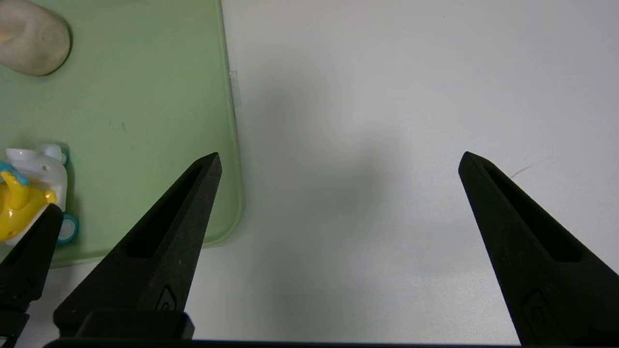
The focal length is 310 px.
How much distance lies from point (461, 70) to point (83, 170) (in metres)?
0.329

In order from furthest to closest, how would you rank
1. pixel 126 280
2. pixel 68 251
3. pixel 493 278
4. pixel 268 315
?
pixel 68 251 > pixel 268 315 > pixel 493 278 > pixel 126 280

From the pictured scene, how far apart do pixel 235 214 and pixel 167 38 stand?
6.65 inches

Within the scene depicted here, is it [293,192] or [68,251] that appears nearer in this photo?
[293,192]

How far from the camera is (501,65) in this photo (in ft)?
0.738

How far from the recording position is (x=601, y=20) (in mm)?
215

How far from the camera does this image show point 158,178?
26.8 cm

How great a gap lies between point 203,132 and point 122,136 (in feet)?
0.259

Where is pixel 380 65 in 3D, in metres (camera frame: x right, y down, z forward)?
(0.053, -0.085, 0.242)

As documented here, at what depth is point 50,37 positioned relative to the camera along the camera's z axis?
27.3 cm

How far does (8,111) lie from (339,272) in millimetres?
350

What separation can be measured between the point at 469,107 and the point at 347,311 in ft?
0.571

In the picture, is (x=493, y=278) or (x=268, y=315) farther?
(x=268, y=315)

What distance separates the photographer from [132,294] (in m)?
0.062

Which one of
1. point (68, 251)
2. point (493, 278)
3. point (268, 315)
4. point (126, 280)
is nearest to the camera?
point (126, 280)

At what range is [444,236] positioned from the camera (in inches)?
8.79

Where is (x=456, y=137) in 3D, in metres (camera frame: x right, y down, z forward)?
(0.105, -0.028, 0.227)

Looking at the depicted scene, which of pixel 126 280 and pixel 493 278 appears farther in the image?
pixel 493 278

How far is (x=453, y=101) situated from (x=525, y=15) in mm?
80

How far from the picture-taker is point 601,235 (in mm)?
204

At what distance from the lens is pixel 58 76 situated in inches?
11.60

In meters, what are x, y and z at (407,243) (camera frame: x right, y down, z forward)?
(0.069, 0.049, 0.228)

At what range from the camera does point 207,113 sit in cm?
26.4
